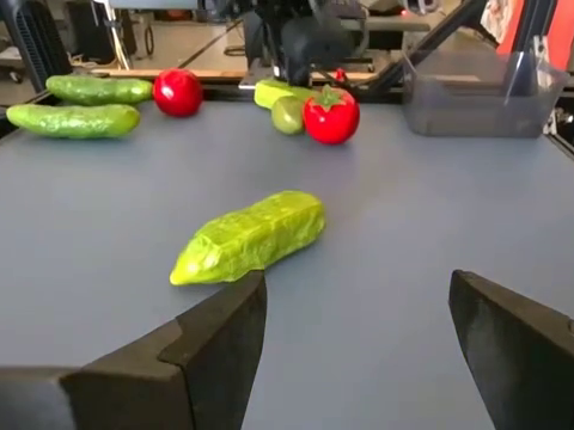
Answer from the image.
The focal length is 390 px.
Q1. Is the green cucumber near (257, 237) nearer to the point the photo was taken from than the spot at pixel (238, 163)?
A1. Yep.

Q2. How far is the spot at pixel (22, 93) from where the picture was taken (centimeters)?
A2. 324.7

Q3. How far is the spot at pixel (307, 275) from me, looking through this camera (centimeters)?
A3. 30.6

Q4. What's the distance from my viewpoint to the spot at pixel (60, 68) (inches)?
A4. 56.3

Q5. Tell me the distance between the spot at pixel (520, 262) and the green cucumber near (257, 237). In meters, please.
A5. 0.219

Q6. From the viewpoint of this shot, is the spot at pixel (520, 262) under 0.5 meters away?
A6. Yep.

